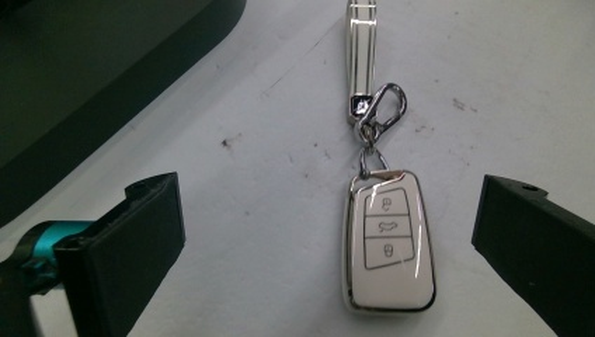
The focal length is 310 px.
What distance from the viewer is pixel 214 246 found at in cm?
15.4

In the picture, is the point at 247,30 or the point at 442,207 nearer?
the point at 442,207

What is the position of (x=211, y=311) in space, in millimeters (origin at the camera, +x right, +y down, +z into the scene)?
(-41, 67, 143)

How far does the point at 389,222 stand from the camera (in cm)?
14.3

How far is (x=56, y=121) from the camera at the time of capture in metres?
0.148

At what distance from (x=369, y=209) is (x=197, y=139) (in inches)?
4.16

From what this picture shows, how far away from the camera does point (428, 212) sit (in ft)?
0.535

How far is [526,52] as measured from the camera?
210 millimetres

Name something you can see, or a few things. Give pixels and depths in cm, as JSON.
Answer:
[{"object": "metal clip", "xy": [382, 113], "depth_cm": 18.8}, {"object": "pale strap", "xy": [359, 42], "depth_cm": 19.8}, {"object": "white three-button key fob", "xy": [389, 242], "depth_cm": 14.0}]

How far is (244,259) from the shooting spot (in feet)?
0.499

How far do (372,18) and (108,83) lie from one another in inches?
6.56

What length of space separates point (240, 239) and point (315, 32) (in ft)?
0.491

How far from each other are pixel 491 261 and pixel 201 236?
126 mm

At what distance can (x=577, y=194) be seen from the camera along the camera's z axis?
0.553 feet

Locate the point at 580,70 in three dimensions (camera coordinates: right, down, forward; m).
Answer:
(0.191, -0.066, 0.204)

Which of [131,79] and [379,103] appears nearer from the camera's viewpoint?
[131,79]

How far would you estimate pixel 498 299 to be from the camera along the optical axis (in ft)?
0.481

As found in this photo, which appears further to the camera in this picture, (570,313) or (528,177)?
(528,177)
